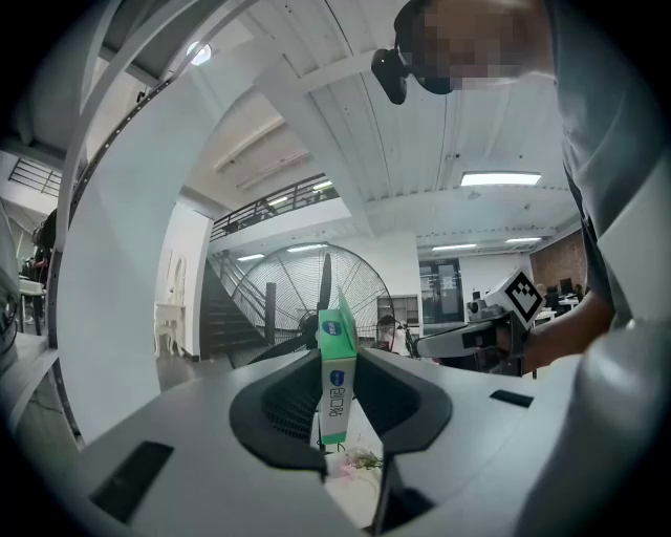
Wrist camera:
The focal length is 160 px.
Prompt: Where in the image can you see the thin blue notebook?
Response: Not in this picture

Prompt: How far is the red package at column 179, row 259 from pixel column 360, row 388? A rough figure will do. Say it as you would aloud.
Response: Not in this picture

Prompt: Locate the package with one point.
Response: column 336, row 370

